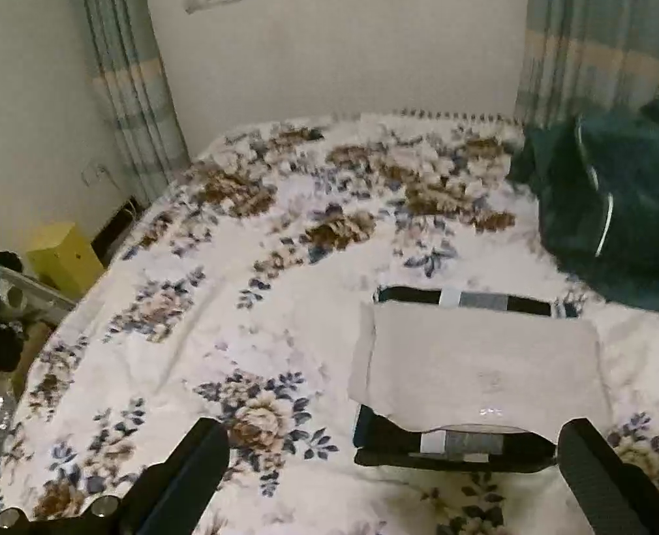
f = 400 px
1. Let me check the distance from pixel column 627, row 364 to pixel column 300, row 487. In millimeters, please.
roughly 555 mm
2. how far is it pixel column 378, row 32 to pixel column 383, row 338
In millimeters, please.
roughly 1247 mm
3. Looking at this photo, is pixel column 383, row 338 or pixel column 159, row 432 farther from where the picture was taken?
pixel column 159, row 432
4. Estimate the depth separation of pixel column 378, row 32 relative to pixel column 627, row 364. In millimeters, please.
roughly 759 mm
